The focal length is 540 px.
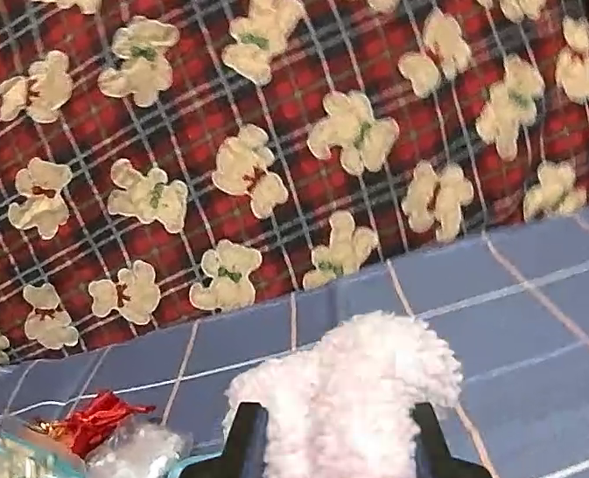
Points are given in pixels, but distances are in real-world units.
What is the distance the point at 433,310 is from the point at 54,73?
365 mm

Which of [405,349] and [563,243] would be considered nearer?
[405,349]

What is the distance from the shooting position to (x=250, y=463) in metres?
0.10

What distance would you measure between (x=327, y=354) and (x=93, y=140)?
1.229 feet

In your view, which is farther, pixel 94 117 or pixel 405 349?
pixel 94 117

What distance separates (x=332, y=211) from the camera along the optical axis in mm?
473

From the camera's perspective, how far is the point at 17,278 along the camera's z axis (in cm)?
46.9

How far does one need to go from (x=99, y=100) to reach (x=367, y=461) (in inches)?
16.09

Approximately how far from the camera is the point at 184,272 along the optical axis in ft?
1.60

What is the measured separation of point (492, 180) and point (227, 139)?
23.8cm

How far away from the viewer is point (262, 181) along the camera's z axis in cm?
46.5

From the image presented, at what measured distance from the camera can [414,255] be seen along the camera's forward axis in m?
0.47

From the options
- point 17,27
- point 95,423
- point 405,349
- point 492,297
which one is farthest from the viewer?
point 17,27

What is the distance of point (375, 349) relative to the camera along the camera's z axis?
129 millimetres

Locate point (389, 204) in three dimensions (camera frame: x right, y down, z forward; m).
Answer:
(0.083, -0.030, 0.470)

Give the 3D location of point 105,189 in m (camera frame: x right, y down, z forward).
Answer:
(-0.167, -0.046, 0.454)

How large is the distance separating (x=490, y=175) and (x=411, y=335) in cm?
37.2

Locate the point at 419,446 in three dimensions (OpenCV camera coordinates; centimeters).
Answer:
(2.5, 4.1, 9.9)

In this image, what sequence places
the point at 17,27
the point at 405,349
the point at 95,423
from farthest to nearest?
1. the point at 17,27
2. the point at 95,423
3. the point at 405,349

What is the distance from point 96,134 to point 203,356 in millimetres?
210

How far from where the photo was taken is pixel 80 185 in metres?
0.45

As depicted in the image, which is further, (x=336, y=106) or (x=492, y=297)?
(x=336, y=106)

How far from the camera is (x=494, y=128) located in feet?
1.48
